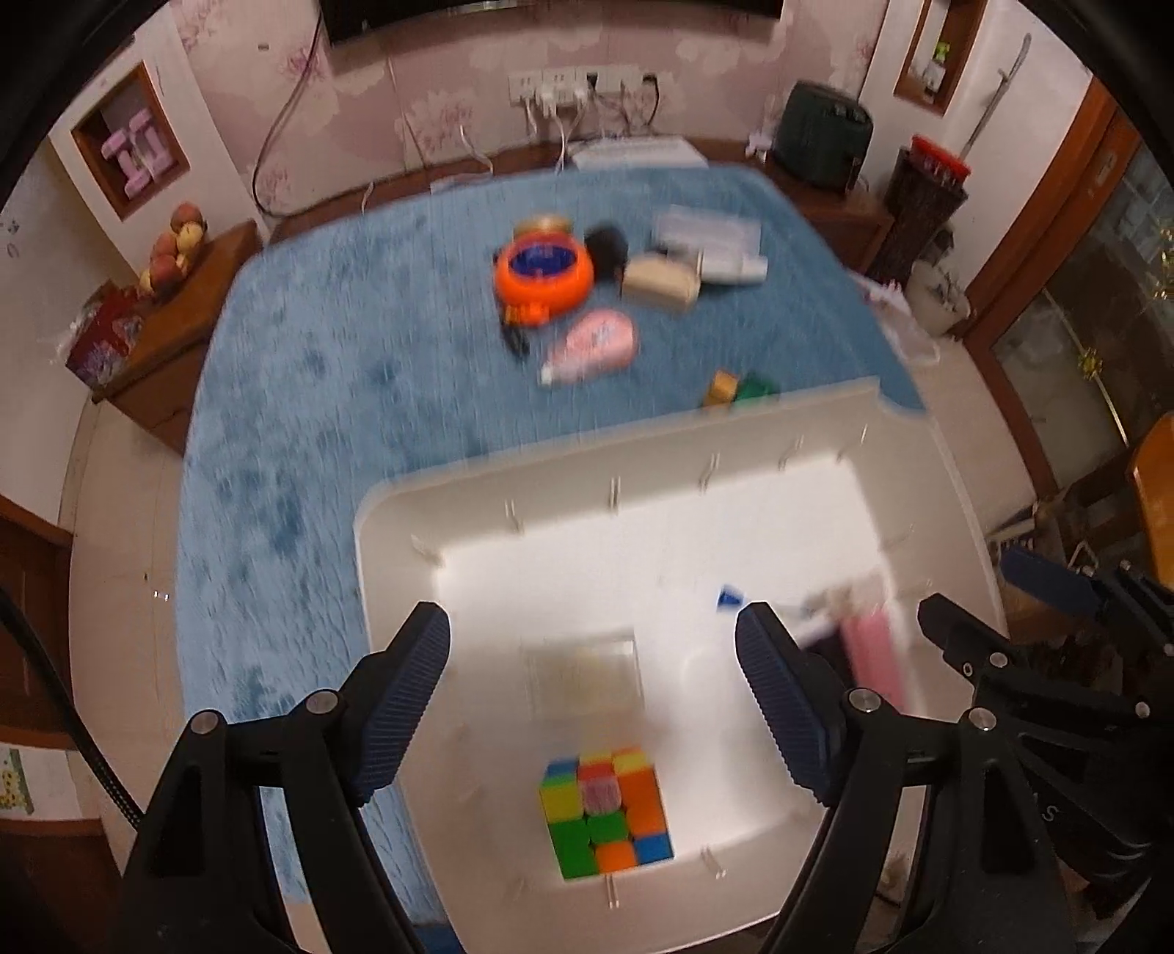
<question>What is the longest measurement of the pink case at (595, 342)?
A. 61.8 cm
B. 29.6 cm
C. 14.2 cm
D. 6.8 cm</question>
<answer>D. 6.8 cm</answer>
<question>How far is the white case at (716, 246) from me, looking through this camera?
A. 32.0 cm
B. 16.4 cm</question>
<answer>A. 32.0 cm</answer>
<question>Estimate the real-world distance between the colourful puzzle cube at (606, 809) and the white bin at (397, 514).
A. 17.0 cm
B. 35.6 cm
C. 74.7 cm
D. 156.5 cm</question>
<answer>A. 17.0 cm</answer>
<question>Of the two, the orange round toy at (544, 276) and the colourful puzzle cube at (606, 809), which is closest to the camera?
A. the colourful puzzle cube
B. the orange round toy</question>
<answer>A. the colourful puzzle cube</answer>
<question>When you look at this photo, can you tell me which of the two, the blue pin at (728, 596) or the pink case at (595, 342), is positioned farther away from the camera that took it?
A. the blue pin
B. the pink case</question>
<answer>B. the pink case</answer>
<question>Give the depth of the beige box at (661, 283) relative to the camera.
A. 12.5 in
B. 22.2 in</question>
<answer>A. 12.5 in</answer>
